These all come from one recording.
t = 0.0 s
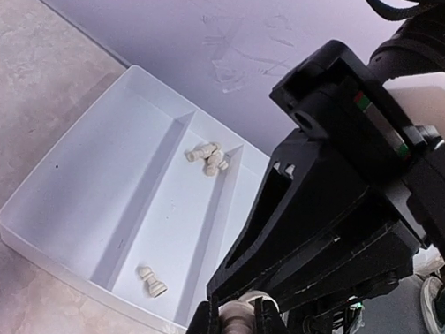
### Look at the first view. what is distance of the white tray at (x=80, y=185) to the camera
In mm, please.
279

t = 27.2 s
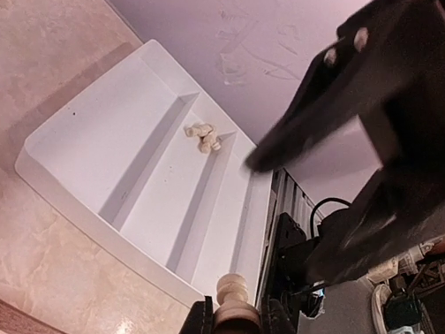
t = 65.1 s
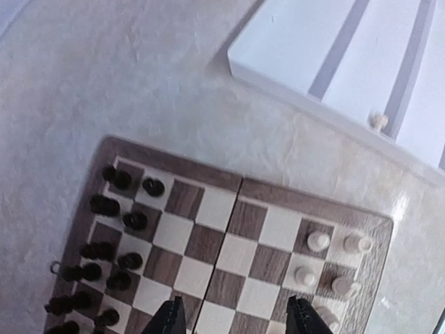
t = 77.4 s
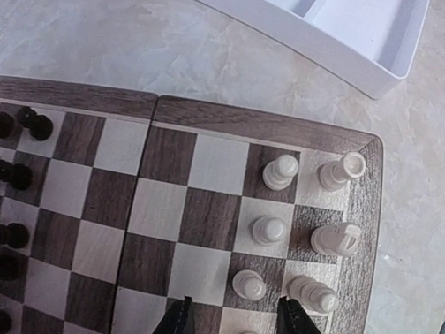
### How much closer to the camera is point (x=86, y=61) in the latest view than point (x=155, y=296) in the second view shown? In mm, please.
52

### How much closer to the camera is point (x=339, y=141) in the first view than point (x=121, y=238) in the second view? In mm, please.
137

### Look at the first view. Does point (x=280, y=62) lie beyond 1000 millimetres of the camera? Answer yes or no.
no

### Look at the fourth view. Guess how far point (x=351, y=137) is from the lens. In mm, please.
180

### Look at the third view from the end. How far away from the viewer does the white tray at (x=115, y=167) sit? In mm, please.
300

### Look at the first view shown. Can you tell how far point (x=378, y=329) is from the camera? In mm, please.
410

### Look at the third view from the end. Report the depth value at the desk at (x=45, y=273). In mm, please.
201

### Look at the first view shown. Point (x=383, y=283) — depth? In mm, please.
274

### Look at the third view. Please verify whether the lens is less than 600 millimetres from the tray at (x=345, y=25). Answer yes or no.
yes

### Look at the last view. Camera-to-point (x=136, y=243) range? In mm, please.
161

